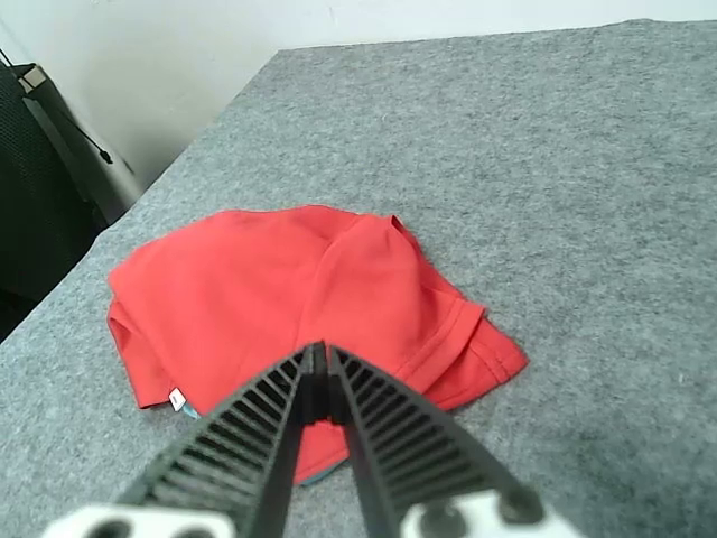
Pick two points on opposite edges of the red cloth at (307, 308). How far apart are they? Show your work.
Actual size ~ 23.8 cm
Edge pixels: (108, 313), (479, 305)
Size in the image = sqrt((479 - 108)**2 + (313 - 305)**2) = 371 px
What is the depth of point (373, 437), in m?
0.09
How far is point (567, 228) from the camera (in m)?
0.30
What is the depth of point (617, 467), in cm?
21.3
